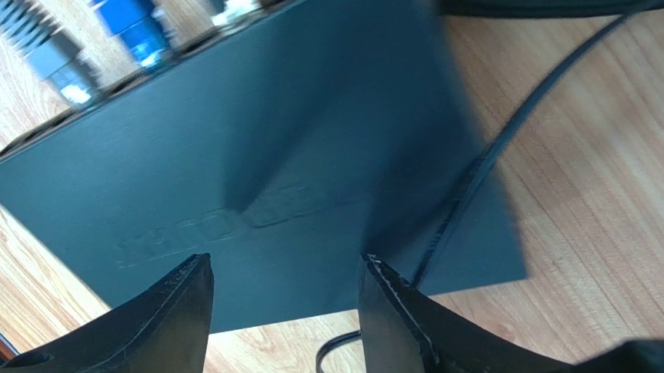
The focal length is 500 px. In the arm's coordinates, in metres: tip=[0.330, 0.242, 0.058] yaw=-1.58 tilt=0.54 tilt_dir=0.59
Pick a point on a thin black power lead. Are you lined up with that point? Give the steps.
Thin black power lead: at (470, 180)
Going straight down, the gripper lands at: (295, 247)
Error right in the image ≈ 0.050 m
Error up in the image ≈ 0.029 m
Image right, in the arm's axes = (cos(yaw), sin(yaw)) = (cos(-1.58), sin(-1.58)) = (-0.009, -1.000)
Image up, in the arm's axes = (-sin(yaw), cos(yaw)) = (1.000, -0.009)
Move = error right × image right + error up × image up = 0.050 × (-0.009, -1.000) + 0.029 × (1.000, -0.009) = (0.029, -0.050) m
New position = tip + move = (0.330, 0.242) + (0.029, -0.050) = (0.359, 0.192) m
Length of the move = √(0.029² + (-0.050)²) = 0.058 m
Lined up (within 0.02 m)? 0.058 ≥ 0.02, so no
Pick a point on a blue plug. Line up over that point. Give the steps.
Blue plug: at (128, 9)
Going straight down, the gripper lands at: (295, 247)
Error right in the image ≈ -0.053 m
Error up in the image ≈ 0.071 m
Image right, in the arm's axes = (cos(yaw), sin(yaw)) = (cos(-1.58), sin(-1.58)) = (-0.009, -1.000)
Image up, in the arm's axes = (-sin(yaw), cos(yaw)) = (1.000, -0.009)
Move = error right × image right + error up × image up = -0.053 × (-0.009, -1.000) + 0.071 × (1.000, -0.009) = (0.071, 0.052) m
New position = tip + move = (0.330, 0.242) + (0.071, 0.052) = (0.401, 0.294) m
Length of the move = √(0.071² + 0.052²) = 0.088 m
Lined up before the move (within 0.02 m)? 0.088 ≥ 0.02, so no
